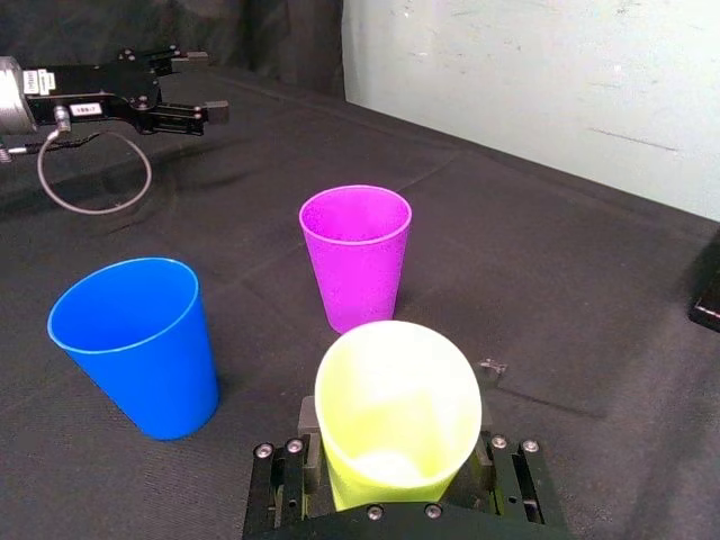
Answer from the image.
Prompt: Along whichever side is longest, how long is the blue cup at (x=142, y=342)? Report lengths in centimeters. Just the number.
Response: 9.0

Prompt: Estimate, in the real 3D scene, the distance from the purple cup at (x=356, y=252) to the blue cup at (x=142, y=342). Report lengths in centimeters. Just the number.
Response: 10.8

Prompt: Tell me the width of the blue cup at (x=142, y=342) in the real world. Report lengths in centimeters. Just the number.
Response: 5.9

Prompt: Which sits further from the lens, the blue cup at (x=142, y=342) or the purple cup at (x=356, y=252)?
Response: purple cup

